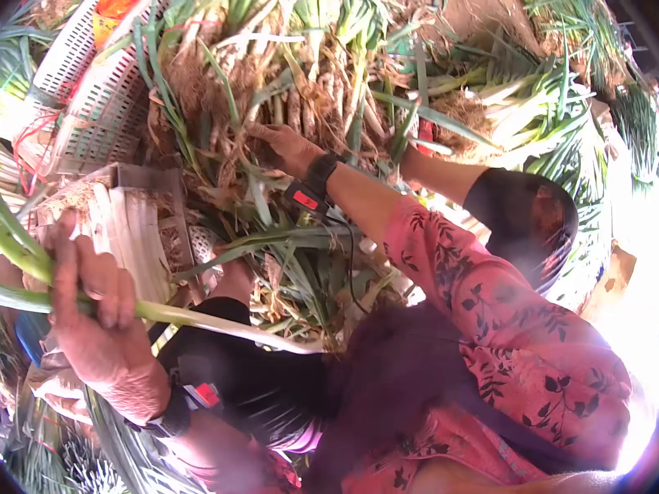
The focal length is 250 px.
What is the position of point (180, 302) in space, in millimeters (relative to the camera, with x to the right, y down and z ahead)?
(-284, 109, 417)

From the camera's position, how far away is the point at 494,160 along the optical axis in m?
0.579

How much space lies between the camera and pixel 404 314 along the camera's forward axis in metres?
0.432

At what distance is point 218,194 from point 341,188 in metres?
0.357

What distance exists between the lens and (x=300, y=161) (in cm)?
37.1

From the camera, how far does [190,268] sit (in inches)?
17.79

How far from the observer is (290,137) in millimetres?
356

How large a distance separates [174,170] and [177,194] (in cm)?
5.2

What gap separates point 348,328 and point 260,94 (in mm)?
521

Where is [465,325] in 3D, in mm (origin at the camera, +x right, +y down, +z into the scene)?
(139, 80, 223)

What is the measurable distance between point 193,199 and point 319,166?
434 mm

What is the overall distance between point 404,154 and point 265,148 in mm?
325

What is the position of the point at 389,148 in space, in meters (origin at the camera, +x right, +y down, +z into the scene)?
(0.146, -0.235, 0.561)

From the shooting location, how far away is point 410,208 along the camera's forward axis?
11.57 inches

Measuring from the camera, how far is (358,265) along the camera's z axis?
568 millimetres

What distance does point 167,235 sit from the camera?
0.617 meters

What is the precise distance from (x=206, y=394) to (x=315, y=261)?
0.425 metres

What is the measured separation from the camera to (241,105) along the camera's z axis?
41.7cm
